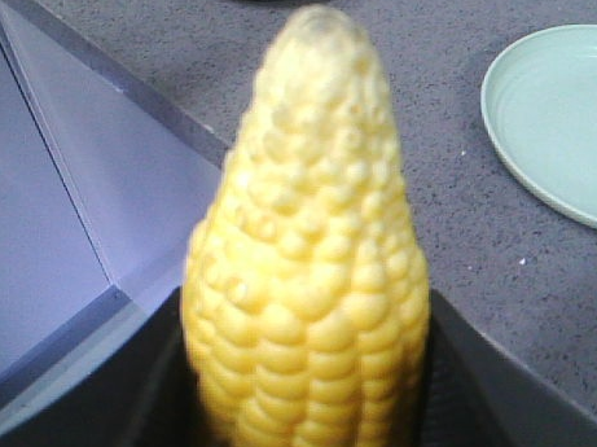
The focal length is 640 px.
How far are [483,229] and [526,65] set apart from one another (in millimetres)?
152

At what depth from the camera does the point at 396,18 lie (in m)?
0.53

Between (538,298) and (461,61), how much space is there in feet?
0.69

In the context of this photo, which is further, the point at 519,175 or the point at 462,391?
the point at 519,175

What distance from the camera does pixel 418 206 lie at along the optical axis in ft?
1.38

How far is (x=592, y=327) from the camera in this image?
0.38 metres

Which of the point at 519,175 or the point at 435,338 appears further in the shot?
the point at 519,175

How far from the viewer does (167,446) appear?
0.09 meters

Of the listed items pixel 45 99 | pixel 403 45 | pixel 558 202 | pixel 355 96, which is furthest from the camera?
pixel 45 99

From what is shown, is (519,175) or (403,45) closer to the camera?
(519,175)

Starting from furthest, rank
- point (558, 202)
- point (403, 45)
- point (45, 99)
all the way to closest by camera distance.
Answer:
point (45, 99), point (403, 45), point (558, 202)

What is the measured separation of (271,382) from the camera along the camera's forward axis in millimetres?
89

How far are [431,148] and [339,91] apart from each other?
38.1 cm

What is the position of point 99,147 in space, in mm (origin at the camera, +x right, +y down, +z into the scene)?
(-223, -86, 719)

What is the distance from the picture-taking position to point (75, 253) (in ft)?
3.48

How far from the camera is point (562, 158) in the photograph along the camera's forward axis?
1.421ft

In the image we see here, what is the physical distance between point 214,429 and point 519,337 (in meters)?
0.31

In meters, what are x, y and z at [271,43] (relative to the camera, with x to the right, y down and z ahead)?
(-0.023, -0.149, 0.520)

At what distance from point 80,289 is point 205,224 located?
1103 mm

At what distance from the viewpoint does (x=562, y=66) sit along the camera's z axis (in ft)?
1.59

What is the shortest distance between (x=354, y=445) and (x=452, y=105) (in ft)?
1.34

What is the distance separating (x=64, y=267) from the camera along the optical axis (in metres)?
1.06

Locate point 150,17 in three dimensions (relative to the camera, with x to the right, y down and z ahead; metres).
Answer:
(-0.126, -0.176, 0.540)
